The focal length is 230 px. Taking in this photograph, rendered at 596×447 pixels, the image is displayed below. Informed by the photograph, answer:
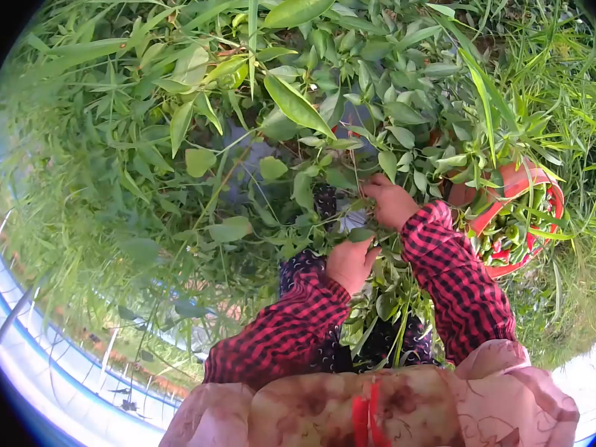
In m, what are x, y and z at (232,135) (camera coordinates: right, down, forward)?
(-0.159, -0.210, 0.506)

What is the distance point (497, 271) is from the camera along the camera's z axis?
43.7cm

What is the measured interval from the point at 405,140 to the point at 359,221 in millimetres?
519

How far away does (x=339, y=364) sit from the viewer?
355 mm

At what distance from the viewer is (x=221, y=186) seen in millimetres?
404

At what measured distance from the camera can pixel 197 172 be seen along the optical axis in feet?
1.184

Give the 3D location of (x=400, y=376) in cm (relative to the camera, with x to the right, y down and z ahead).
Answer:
(10.9, 16.7, 19.0)

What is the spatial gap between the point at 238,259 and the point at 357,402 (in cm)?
66.9

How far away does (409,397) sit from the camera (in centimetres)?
15.1

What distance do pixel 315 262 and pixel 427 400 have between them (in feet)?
1.073

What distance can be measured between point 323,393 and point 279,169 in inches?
14.42

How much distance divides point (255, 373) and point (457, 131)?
0.471 m

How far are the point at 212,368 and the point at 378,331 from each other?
1.218ft

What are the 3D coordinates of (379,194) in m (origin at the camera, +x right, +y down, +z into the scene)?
(0.135, -0.048, 0.362)

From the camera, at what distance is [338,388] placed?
187mm

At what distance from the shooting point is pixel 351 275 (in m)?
0.333

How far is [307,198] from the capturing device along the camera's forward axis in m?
0.480

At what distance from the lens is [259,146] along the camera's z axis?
685mm
